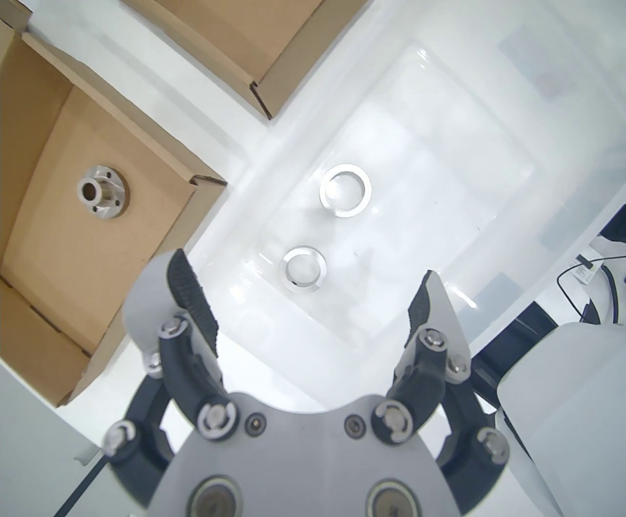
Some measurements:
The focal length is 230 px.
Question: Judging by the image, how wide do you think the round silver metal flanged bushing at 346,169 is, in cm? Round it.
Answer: 5 cm.

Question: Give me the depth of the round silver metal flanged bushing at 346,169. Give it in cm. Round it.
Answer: 23 cm.

